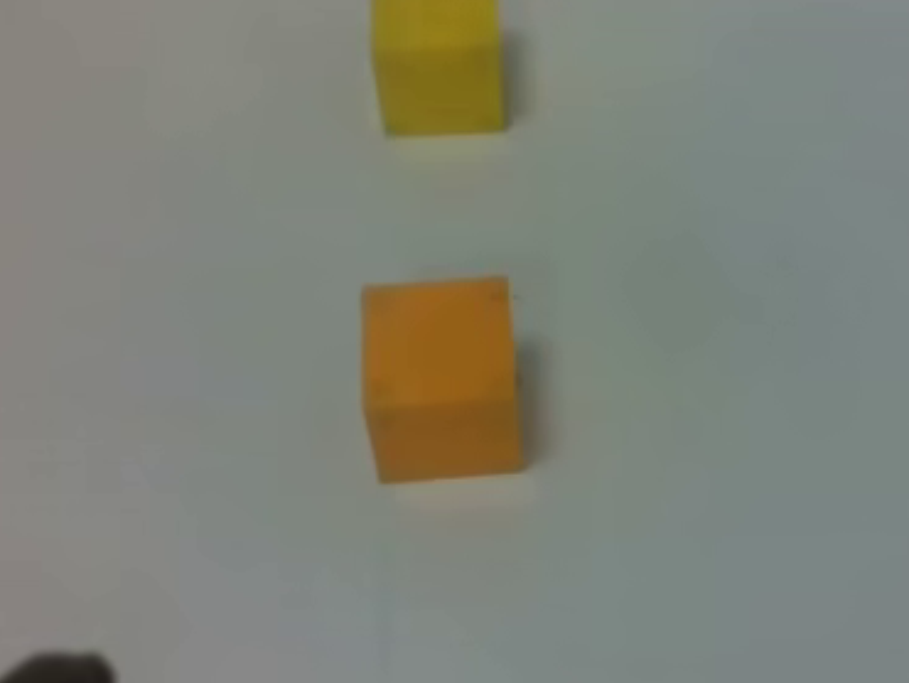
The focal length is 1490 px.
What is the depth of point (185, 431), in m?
0.424
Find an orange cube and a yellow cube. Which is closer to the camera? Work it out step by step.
Orange cube: pixel (440, 409), depth ≈ 38.3 cm
Yellow cube: pixel (436, 11), depth ≈ 47.0 cm
Compare the depths: 38.3 < 47.0
Answer: orange cube
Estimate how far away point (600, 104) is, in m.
0.512
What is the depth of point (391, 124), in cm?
49.1
